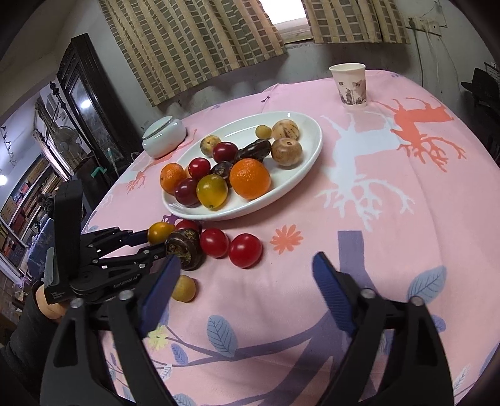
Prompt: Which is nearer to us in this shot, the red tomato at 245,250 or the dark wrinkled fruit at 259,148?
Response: red tomato

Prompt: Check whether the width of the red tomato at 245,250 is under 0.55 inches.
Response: no

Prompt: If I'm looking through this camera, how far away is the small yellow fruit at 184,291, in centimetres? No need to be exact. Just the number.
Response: 17

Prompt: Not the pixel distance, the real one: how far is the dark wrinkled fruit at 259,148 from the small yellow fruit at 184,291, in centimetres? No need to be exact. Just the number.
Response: 18

